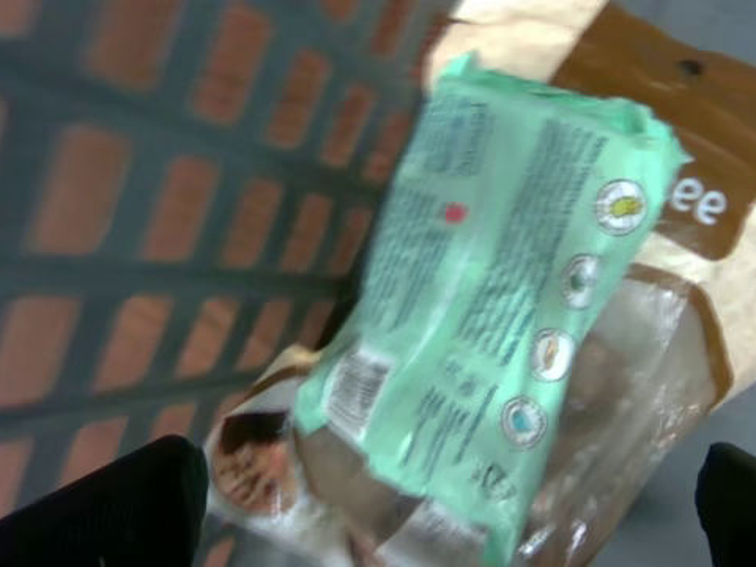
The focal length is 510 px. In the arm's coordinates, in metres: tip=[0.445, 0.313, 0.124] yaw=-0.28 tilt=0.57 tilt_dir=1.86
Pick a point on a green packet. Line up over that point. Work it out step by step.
Green packet: pixel (542, 164)
Where the gripper would land: (487, 423)
Offset right in the picture ≈ 0.013 m
Offset up in the picture ≈ 0.064 m
Picture right, in the arm's axes = (cos(yaw), sin(yaw)) = (cos(-0.28), sin(-0.28)) = (0.961, -0.276)
Picture up, in the arm's axes = (-sin(yaw), cos(yaw)) = (0.276, 0.961)
Move = offset right · picture right + offset up · picture up = 0.013 · (0.961, -0.276) + 0.064 · (0.276, 0.961) = (0.030, 0.058) m
Target = tip + move = (0.445, 0.313) + (0.030, 0.058) = (0.475, 0.371) m
Distance to move = √(0.030² + 0.058²) = 0.065 m
Lined up before the move (within 0.02 m)? 0.065 ≥ 0.02, so no
